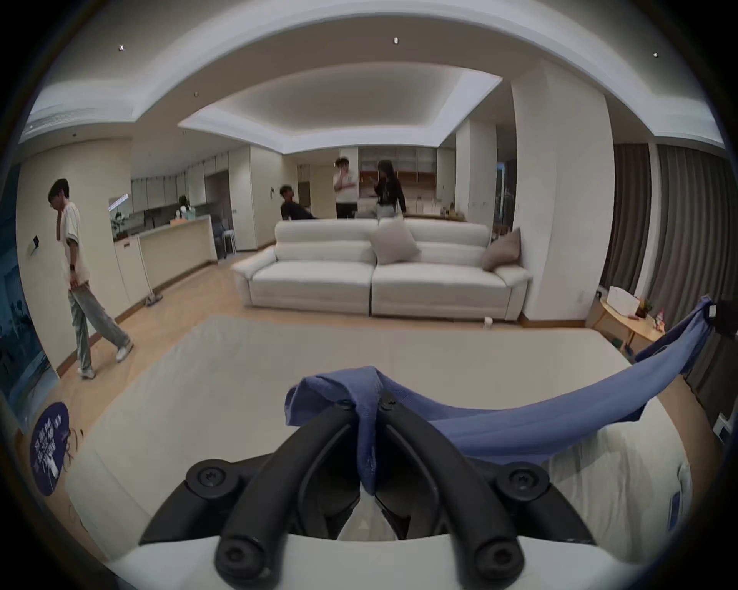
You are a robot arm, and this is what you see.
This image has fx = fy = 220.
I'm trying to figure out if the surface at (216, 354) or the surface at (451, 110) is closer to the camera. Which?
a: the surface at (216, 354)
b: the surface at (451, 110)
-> a
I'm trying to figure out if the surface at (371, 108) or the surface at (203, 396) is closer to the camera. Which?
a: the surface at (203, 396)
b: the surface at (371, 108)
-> a
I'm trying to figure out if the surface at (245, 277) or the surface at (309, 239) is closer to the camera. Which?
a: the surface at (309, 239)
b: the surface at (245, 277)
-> b
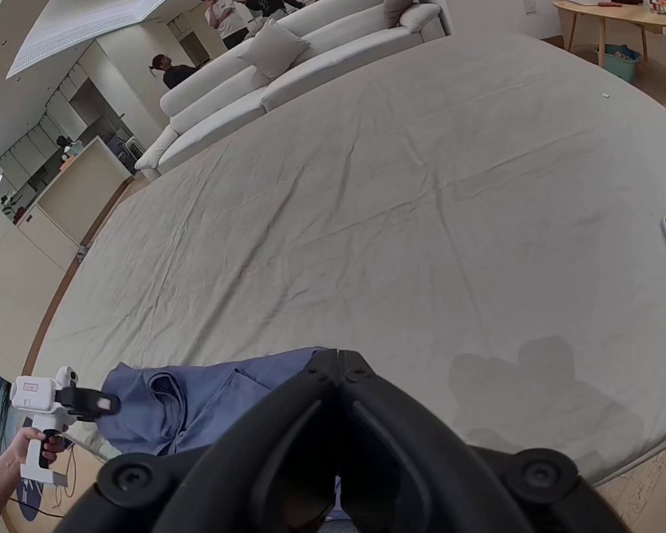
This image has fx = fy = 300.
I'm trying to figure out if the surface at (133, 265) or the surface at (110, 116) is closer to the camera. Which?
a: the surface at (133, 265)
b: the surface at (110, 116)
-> a
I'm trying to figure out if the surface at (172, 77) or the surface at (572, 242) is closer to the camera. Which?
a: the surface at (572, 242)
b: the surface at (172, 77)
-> a
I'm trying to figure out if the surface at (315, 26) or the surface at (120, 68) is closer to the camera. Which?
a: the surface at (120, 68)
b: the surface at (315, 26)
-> b
